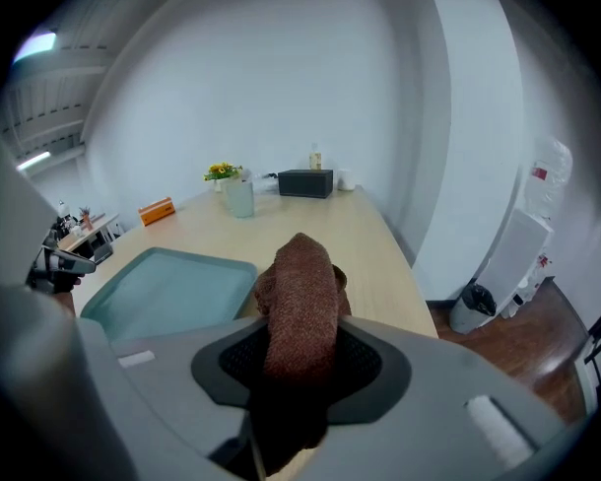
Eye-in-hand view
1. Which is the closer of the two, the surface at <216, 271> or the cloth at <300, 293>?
the cloth at <300, 293>
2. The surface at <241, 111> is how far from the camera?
706 mm
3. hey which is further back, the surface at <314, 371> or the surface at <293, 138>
the surface at <293, 138>
